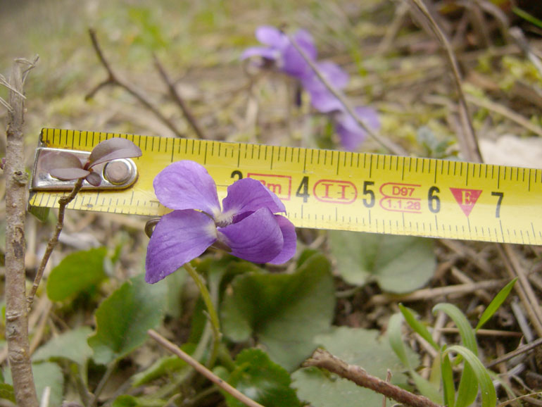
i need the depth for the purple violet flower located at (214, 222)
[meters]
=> 0.081 meters
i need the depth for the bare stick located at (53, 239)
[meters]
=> 0.074 meters
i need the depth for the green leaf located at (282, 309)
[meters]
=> 0.099 meters
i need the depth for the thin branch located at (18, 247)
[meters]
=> 0.074 meters
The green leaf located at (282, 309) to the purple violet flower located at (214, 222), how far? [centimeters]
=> 2.6 centimeters
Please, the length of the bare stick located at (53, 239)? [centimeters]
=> 1.9 centimeters
